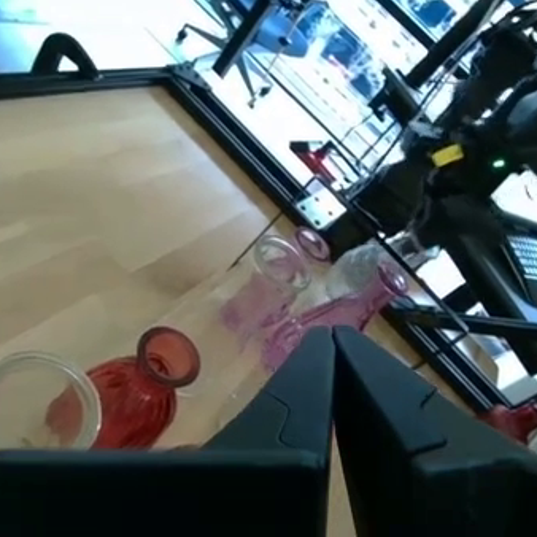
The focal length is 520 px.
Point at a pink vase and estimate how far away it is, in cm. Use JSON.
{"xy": [350, 312], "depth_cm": 45.3}
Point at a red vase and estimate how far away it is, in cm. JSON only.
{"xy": [135, 380], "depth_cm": 28.6}
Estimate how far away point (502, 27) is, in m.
0.684
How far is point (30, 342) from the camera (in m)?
0.398
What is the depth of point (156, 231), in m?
0.570
